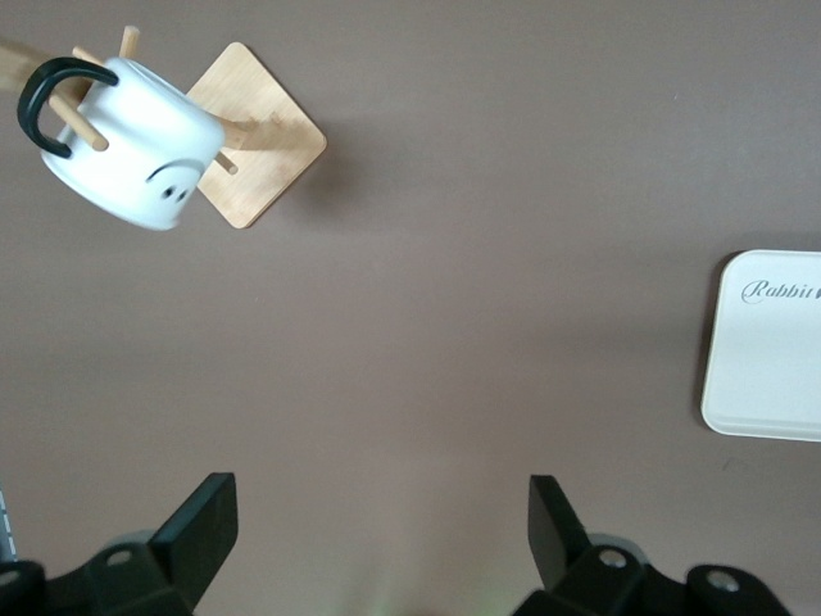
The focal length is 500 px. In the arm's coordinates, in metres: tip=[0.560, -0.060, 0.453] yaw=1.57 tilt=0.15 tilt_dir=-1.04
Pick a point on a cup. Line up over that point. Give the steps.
Cup: pixel (163, 140)
Going straight down, the gripper lands at: (454, 303)
Offset right in the picture ≈ -0.174 m
Offset up in the picture ≈ 0.151 m
Picture right, in the arm's axes = (cos(yaw), sin(yaw)) = (cos(1.57), sin(1.57)) = (0.001, 1.000)
Picture up, in the arm's axes = (-sin(yaw), cos(yaw)) = (-1.000, 0.001)
Move = offset right · picture right + offset up · picture up = -0.174 · (0.001, 1.000) + 0.151 · (-1.000, 0.001) = (-0.151, -0.174) m
New position = tip + move = (0.560, -0.060) + (-0.151, -0.174) = (0.409, -0.234) m
Distance to move = √((-0.151)² + (-0.174)²) = 0.230 m
Lined up already (within 0.02 m)? 0.230 ≥ 0.02, so no
